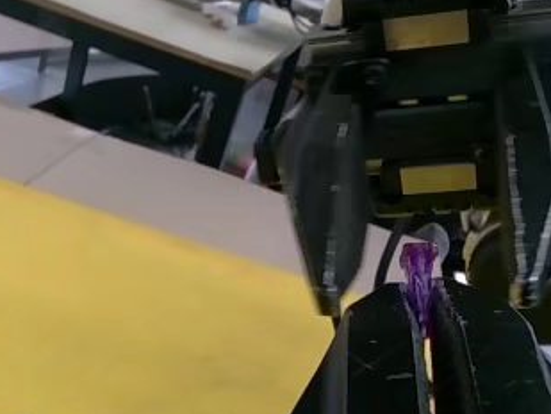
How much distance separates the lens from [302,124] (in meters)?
0.16

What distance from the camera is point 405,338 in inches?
2.98

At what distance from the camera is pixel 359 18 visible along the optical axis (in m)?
0.17

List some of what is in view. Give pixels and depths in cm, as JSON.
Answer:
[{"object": "purple fuse", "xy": [418, 284], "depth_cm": 9.2}]

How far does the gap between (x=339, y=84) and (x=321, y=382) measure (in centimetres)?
11.0

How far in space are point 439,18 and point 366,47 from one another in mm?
20

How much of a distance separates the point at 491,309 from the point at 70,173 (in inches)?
24.57

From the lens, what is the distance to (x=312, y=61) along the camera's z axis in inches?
6.93

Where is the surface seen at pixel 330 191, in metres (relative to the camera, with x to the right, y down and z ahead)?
(0.011, -0.003, 0.141)

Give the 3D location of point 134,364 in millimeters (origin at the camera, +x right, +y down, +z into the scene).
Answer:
(-77, 87, 388)

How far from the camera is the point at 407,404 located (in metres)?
0.07

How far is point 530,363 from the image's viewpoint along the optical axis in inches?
2.67

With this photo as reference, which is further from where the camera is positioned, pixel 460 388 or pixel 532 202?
pixel 532 202

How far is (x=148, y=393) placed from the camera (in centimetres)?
36.9

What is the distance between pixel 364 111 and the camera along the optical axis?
0.17 metres

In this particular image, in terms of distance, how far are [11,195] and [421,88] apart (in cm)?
43.5
